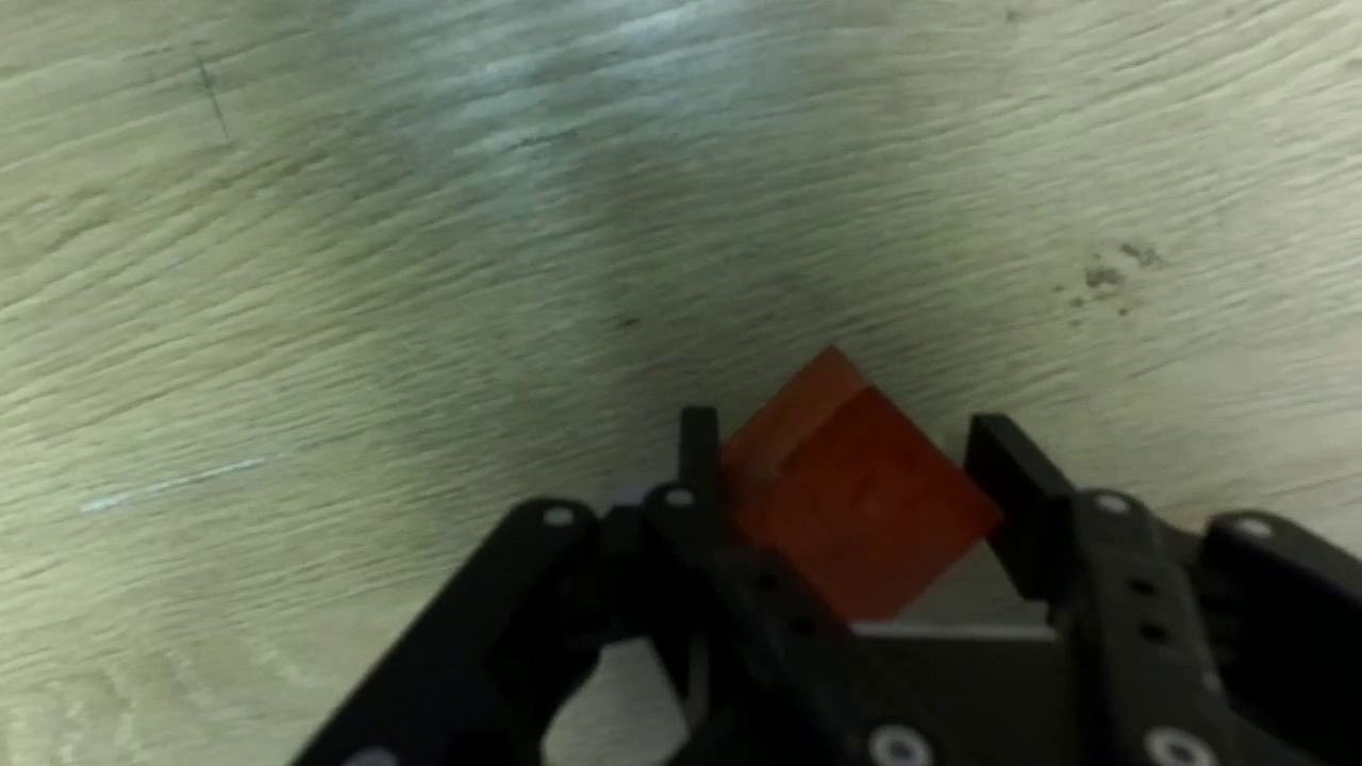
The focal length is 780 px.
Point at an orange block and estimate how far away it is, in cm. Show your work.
Location: (868, 490)
Edge pixels: (759, 410), (933, 581)
Apparent size = sqrt((933 - 759)**2 + (581 - 410)**2) = 244 px
True size ~ 4.9 cm
Depth = focal length * true size / apparent size = 780 * 4.9 / 244 = 15.7 cm
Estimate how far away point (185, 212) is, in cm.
17.3
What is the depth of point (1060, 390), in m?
0.19
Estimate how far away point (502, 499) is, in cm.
19.0
